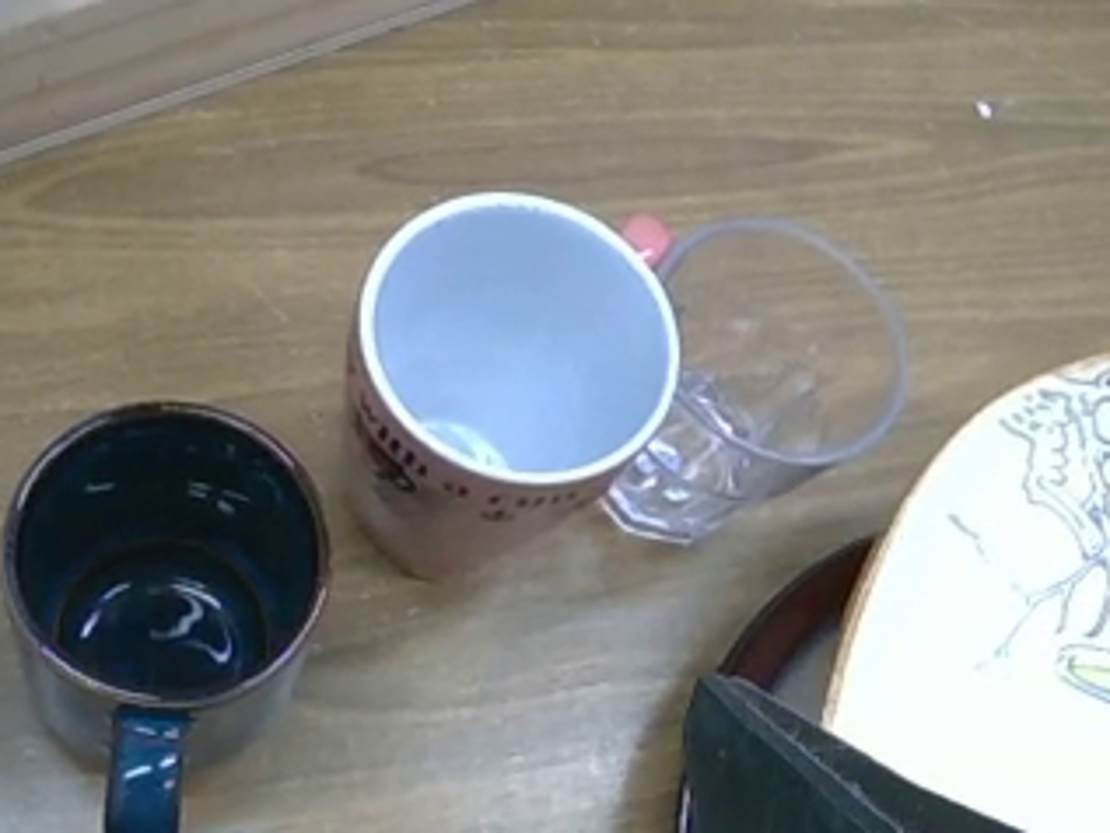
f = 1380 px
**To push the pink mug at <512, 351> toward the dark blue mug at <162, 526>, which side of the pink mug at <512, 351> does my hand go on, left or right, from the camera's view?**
right

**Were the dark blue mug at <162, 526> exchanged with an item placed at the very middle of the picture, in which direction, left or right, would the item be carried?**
left

